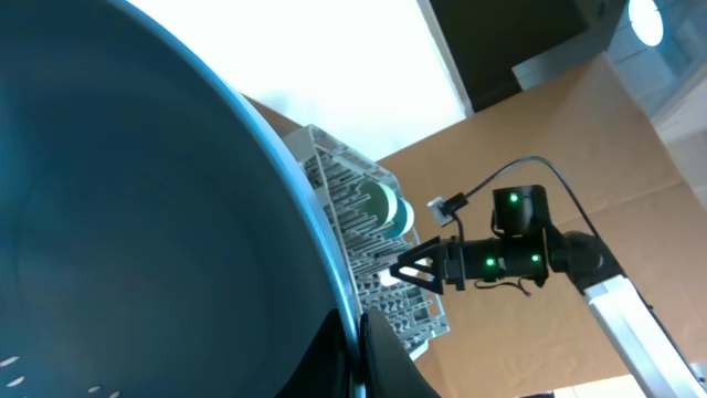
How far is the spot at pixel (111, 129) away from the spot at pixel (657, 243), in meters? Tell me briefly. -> Somewhere around 1.158 metres.
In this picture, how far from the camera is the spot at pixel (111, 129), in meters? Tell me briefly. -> Roughly 0.122 metres.
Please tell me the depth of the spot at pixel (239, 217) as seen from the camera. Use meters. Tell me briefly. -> The camera is 0.116 metres from the spot at pixel (239, 217).
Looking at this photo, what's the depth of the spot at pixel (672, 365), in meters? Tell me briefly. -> About 0.427 metres.
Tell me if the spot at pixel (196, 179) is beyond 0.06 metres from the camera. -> yes
